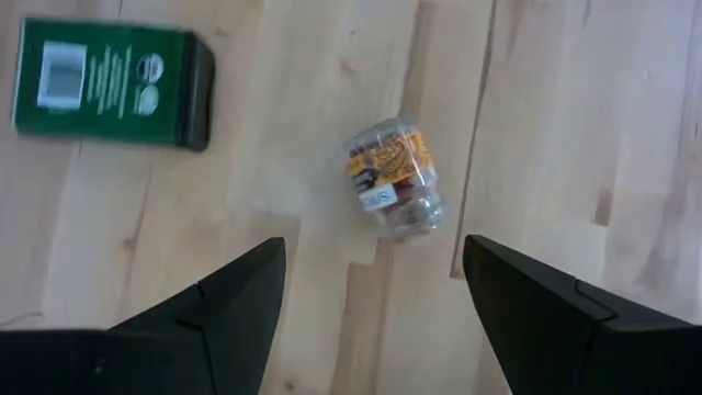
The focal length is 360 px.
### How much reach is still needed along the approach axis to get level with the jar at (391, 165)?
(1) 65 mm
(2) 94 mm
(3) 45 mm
(1) 65 mm

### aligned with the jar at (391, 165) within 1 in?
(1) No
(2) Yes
(2) Yes

